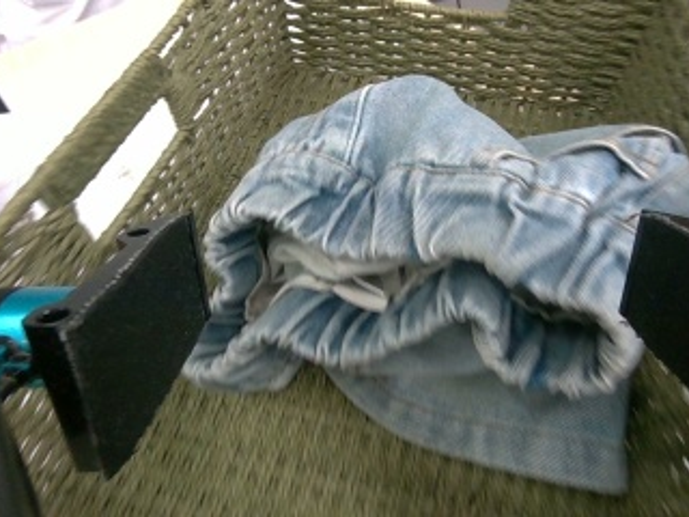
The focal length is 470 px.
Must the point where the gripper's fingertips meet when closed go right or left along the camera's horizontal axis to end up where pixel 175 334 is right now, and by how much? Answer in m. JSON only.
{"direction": "left", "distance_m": 0.047}

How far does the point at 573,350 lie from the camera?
19.1cm

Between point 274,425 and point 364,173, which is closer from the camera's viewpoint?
point 364,173

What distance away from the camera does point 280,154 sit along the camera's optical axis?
0.217 metres

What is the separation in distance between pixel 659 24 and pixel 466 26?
0.119 metres

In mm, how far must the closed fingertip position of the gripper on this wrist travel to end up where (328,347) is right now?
122

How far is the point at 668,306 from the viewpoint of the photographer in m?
0.084

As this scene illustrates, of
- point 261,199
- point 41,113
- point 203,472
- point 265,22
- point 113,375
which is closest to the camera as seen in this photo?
point 113,375

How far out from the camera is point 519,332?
0.646 feet

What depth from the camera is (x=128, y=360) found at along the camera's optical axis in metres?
0.073

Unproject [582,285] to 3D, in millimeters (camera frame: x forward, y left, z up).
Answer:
(163, -86, -10)

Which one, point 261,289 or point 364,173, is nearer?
point 364,173

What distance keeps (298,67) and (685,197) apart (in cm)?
29.7

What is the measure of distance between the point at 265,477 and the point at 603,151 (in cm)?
21.4

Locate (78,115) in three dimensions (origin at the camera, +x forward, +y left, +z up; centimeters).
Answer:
(40.0, 21.8, 11.8)

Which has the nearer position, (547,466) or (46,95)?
(547,466)

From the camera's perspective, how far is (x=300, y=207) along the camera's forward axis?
202 millimetres

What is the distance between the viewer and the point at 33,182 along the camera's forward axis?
7.24 inches

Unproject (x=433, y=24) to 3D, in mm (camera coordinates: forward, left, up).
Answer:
(325, -63, 165)

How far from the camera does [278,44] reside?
35.0 centimetres

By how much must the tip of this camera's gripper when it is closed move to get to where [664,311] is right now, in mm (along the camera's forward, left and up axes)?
(-26, -45, -4)

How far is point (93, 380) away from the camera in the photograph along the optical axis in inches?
2.57

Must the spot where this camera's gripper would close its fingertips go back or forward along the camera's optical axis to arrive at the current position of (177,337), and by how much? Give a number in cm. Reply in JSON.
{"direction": "back", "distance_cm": 2.3}

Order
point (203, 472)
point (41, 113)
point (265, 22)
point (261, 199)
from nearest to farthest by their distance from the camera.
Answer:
point (261, 199) → point (203, 472) → point (265, 22) → point (41, 113)

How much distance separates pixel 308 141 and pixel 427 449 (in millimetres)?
160

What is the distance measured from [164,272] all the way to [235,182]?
0.254m

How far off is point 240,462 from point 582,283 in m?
0.181
